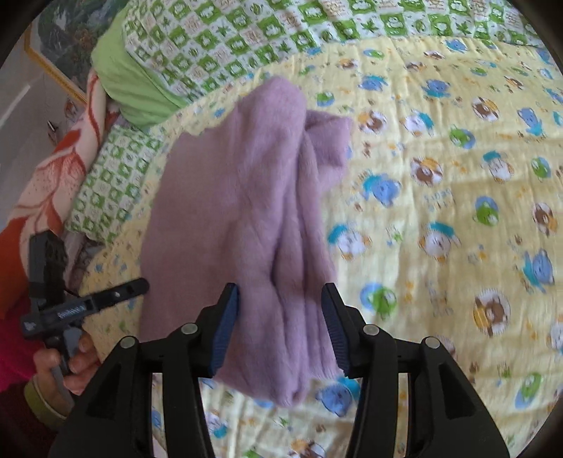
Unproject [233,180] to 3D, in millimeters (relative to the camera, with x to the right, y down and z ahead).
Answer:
(-36, -41, 167)

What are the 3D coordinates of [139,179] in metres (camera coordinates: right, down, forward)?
(-0.372, -0.142, 0.479)

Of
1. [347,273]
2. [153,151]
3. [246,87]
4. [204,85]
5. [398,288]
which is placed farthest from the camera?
[153,151]

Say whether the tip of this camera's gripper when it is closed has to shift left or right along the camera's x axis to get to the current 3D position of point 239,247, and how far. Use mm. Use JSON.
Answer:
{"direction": "left", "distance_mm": 26}

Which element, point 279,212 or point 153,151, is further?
point 153,151

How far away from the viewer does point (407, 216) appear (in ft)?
0.51

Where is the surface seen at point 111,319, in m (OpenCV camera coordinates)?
(-0.346, 0.179, 0.321)

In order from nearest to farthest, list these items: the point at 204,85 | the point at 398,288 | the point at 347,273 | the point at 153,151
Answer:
the point at 398,288, the point at 347,273, the point at 204,85, the point at 153,151

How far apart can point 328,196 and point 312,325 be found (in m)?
0.12

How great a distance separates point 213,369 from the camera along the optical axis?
64 mm

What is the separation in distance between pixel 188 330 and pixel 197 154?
21.3 centimetres

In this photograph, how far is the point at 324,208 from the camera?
19.2 centimetres

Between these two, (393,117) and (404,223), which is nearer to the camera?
(404,223)

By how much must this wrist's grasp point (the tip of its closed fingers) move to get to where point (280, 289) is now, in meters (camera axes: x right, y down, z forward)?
(0.000, -0.003, -0.005)

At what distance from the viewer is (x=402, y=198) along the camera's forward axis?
0.16 meters

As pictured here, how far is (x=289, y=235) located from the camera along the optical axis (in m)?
0.13

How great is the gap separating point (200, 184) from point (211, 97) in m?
0.33

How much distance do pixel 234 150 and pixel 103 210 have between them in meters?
0.51

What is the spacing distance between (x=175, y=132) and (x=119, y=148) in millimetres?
197

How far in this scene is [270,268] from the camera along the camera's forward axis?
12.9 centimetres

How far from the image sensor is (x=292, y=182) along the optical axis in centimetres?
14.7

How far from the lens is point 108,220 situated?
0.45 m

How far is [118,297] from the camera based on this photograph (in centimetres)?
16.9

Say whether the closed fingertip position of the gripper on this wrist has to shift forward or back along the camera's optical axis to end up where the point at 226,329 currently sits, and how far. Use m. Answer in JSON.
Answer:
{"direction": "back", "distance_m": 0.039}

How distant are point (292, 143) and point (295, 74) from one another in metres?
0.21

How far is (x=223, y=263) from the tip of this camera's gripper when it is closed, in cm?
4.6

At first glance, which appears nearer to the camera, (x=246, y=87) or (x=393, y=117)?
(x=393, y=117)
